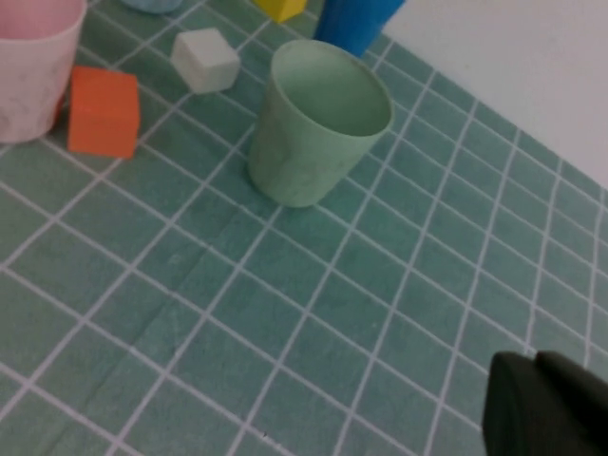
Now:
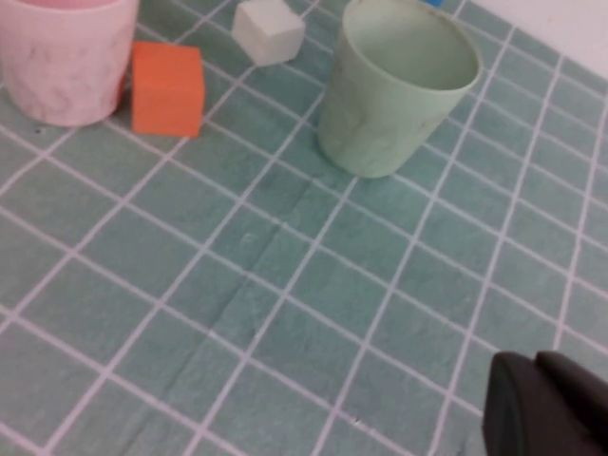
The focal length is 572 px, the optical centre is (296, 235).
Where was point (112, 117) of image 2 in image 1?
[48, 135]
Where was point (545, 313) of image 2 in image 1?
[442, 340]
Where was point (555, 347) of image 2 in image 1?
[448, 371]
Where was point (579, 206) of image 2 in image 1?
[480, 242]
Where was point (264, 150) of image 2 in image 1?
[196, 175]
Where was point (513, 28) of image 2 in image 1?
[434, 72]
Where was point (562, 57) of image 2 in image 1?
[477, 102]
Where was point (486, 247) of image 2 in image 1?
[395, 276]
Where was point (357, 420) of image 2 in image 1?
[265, 435]
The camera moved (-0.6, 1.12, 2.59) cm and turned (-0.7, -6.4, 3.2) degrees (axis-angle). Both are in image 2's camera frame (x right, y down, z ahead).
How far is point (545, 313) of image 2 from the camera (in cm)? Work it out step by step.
Same point in image 1: (442, 340)
Lens distortion: small
Without the rotation = (442, 340) rotated by (0.7, 6.4, -3.2) degrees = (518, 326)
Parallax in x = 518 − 545 = -27 px
Pixels from centre = 518 − 296 = 222 px
Depth = (focal length × move right − pixels from centre × move ahead) / parallax = (572 × (-0.6) − 222 × 2.59) / (-27) = (-343.2 − 574.98) / (-27) = -918.18 / (-27) = 34.0 cm
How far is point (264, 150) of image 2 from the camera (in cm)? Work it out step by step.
Same point in image 1: (196, 175)
Lens distortion: small
Without the rotation = (196, 175) rotated by (0.7, 6.4, -3.2) degrees = (257, 173)
Parallax in y = 173 − 150 = 23 px
Pixels from centre = 173 − 235 = -62 px
Depth = (focal length × move down − pixels from centre × move ahead) / parallax = (572 × 1.12 − (-62) × 2.59) / 23 = (640.64 − (-160.58)) / 23 = 801.22 / 23 = 34.8 cm
